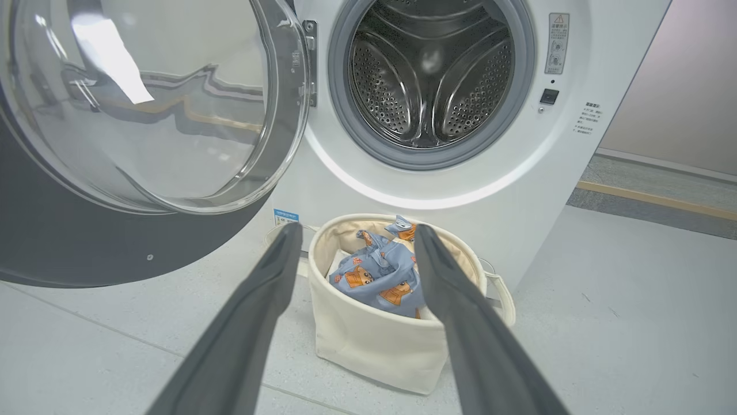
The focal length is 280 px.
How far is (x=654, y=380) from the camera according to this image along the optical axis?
568 mm

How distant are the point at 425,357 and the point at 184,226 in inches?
15.71

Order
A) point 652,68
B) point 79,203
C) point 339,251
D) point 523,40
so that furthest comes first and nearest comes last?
point 652,68 → point 339,251 → point 523,40 → point 79,203

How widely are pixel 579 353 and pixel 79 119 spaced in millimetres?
903

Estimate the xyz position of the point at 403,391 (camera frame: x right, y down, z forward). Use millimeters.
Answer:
(67, 347, 520)

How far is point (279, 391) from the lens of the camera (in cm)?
50.9

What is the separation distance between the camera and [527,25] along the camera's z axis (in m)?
0.398

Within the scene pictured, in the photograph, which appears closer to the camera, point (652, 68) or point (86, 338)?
point (86, 338)

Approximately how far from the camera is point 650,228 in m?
1.037

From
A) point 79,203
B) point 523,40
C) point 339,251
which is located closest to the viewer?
point 79,203

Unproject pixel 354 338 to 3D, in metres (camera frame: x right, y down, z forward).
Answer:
(-0.021, 0.227, 0.476)

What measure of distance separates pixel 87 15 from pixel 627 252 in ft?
4.392

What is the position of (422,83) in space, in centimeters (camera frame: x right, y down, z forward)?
(15.2, -32.9, 77.9)

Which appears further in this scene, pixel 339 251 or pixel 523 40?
pixel 339 251

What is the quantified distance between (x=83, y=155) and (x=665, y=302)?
123.6 centimetres

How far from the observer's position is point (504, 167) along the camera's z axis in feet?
1.718

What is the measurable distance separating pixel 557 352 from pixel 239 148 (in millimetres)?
752

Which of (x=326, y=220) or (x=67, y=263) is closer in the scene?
(x=67, y=263)

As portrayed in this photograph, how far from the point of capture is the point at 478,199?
553 millimetres

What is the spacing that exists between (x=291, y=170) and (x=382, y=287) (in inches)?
13.03

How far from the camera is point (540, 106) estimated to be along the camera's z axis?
17.92 inches

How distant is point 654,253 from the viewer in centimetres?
91.6

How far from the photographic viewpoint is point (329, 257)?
1.926ft
